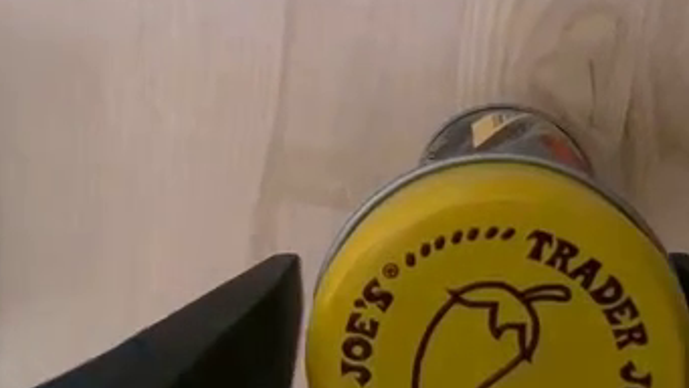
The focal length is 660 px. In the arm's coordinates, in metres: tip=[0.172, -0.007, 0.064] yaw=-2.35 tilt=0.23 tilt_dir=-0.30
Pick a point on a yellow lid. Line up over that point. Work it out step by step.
Yellow lid: at (502, 338)
Where the gripper would land: (476, 292)
Offset right in the picture ~ 0.004 m
Offset up in the picture ~ 0.006 m, ignoring height (the point only appears below the landing spot because of the viewpoint)
Picture right, in the arm's axes = (cos(yaw), sin(yaw)) = (cos(-2.35), sin(-2.35)) = (-0.703, -0.711)
Picture up, in the arm's axes = (-sin(yaw), cos(yaw)) = (0.711, -0.703)
Move = offset right * picture right + offset up * picture up = 0.004 * (-0.703, -0.711) + 0.006 * (0.711, -0.703) = (0.001, -0.007) m
Target = tip + move = (0.172, -0.007) + (0.001, -0.007) = (0.173, -0.014) m
Distance to move = sqrt(0.001**2 + (-0.007)**2) = 0.007 m
Lined up before moving (within 0.02 m)? 0.007 < 0.02, so yes
